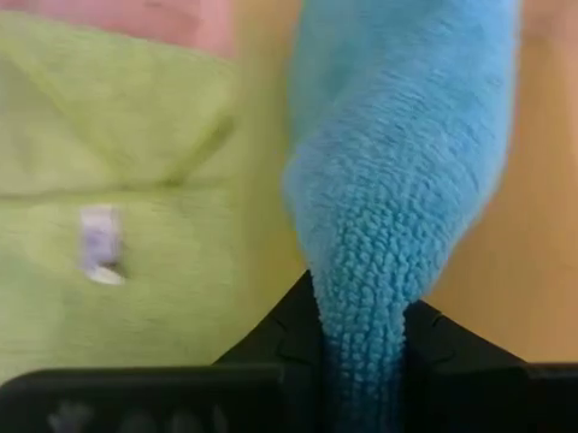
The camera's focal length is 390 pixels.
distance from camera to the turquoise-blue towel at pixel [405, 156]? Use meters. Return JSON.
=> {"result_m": 0.081}
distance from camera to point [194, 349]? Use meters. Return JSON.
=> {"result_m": 0.152}
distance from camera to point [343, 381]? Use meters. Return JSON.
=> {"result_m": 0.068}
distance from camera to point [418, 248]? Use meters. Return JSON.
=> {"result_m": 0.075}
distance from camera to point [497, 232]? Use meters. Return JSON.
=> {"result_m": 0.147}
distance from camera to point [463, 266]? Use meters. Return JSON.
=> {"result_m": 0.148}
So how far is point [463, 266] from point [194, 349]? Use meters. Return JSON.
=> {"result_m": 0.109}
